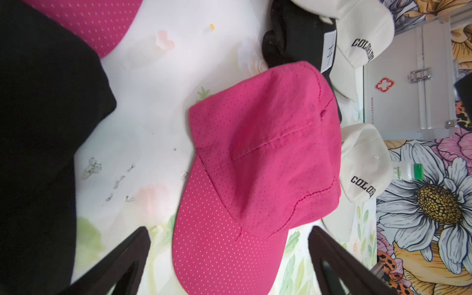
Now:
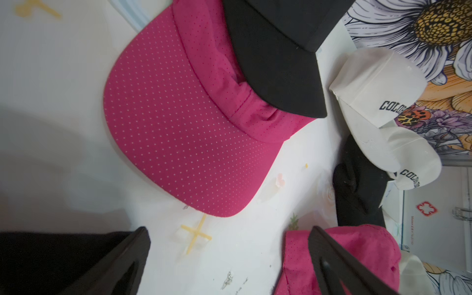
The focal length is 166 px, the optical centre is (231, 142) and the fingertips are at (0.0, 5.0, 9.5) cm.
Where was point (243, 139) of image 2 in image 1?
out of view
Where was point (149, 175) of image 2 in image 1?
out of view
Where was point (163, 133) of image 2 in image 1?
out of view
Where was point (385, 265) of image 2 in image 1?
[301, 94]
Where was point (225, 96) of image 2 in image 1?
out of view
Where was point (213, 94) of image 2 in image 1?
out of view
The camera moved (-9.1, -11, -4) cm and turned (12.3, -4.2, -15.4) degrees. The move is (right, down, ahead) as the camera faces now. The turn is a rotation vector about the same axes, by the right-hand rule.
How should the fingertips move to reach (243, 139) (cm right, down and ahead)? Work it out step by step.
In image 1: out of view, so can't triangulate
Estimated depth ≈ 15.5 cm
Right of the camera = (x - centre x) × depth / focal length = (243 - 231) × 15.5 / 166 = 1.1 cm
Down from the camera = (y - centre y) × depth / focal length = (139 - 142) × 15.5 / 166 = -0.3 cm
Offset = (right, down, depth) - fingertips = (1.1, -0.3, 15.5) - (0.0, 5.0, 9.5) = (1.1, -5.3, 6.0) cm
Between the fingers? no
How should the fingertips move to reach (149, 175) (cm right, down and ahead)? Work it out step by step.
In image 1: out of view, so can't triangulate
Estimated depth ≈ 11.8 cm
Right of the camera = (x - centre x) × depth / focal length = (149 - 231) × 11.8 / 166 = -5.8 cm
Down from the camera = (y - centre y) × depth / focal length = (175 - 142) × 11.8 / 166 = 2.3 cm
Offset = (right, down, depth) - fingertips = (-5.8, 2.3, 11.8) - (0.0, 5.0, 9.5) = (-5.8, -2.7, 2.3) cm
Between the fingers? no
